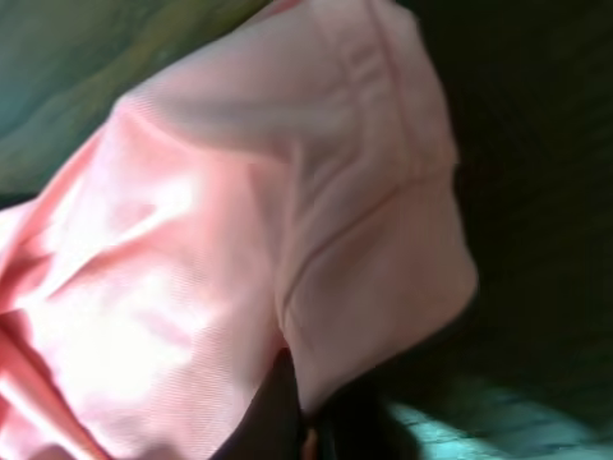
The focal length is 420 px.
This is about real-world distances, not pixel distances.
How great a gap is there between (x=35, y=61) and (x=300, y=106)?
94mm

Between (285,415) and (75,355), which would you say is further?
(75,355)

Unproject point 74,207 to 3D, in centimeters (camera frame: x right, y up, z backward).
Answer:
(-6.7, 0.6, -12.0)

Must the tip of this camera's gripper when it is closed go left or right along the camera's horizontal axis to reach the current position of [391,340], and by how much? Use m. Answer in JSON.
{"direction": "right", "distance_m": 0.017}

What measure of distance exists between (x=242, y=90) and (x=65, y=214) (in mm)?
70

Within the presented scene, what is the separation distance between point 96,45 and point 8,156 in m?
0.056

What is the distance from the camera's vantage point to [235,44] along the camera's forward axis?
9.4cm

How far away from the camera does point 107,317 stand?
0.123 m

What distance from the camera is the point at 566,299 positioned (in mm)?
79

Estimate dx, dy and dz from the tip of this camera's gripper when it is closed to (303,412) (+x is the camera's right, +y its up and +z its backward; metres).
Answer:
(-0.001, 0.004, 0.026)

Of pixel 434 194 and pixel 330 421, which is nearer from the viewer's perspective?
pixel 330 421

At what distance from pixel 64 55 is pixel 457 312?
0.129 m

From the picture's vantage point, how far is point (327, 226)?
0.286ft

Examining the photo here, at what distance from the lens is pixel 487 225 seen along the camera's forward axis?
0.083 metres

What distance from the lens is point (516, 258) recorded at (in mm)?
81

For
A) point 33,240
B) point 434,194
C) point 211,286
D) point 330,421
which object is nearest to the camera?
point 330,421

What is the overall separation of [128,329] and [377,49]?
0.327 feet

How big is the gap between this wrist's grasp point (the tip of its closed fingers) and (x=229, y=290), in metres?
0.029

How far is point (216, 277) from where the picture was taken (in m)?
0.104

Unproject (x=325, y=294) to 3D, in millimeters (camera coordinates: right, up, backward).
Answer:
(4, -14, -88)

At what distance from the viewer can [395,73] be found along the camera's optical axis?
3.25 inches

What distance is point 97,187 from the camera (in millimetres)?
112

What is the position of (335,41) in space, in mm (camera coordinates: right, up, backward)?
(6, 39, -86)

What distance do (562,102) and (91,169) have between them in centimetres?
11.3

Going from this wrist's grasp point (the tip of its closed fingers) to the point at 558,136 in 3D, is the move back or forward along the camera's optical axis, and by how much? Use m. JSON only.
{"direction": "back", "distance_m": 0.020}

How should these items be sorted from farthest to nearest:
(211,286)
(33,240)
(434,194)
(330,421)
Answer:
(33,240)
(211,286)
(434,194)
(330,421)

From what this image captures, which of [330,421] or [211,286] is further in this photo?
[211,286]
